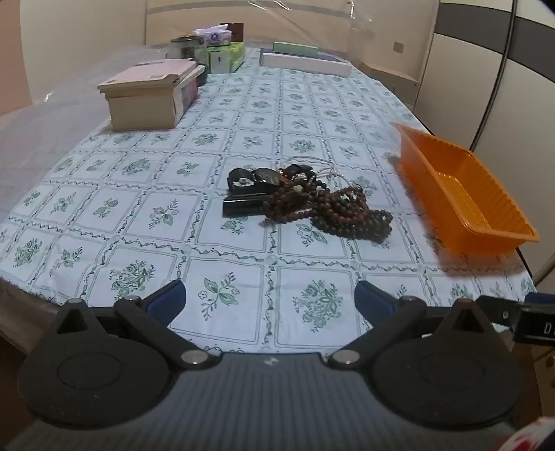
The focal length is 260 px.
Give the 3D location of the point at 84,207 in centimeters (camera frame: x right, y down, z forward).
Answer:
(-25.0, -1.5, 28.1)

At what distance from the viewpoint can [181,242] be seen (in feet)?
0.846

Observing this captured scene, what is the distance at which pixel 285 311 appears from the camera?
0.690ft

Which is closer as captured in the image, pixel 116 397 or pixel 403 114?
pixel 116 397

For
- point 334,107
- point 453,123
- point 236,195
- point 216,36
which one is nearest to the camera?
point 236,195

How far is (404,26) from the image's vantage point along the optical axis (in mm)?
1423

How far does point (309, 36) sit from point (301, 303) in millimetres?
1966

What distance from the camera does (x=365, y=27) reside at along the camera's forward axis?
58.01 inches

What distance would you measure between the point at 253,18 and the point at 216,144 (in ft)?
5.568

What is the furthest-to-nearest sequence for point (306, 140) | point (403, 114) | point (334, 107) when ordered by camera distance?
point (403, 114) > point (334, 107) > point (306, 140)

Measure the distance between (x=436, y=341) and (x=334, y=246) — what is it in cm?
22.2

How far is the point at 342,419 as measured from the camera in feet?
0.126

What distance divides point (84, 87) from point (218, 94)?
29.30 inches

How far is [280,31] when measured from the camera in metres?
1.525

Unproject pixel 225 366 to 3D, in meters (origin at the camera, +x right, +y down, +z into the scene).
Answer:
(-0.011, 0.036, 0.056)

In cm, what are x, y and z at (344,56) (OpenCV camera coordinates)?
(56.8, -125.4, 163.7)

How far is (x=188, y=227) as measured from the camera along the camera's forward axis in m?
0.276

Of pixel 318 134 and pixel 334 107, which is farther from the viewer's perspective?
pixel 334 107

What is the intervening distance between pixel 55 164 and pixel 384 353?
0.601 metres

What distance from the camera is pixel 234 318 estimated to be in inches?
7.90

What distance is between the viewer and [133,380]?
0.045 m

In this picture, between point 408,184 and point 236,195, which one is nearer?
point 236,195

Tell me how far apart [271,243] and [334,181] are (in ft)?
0.518
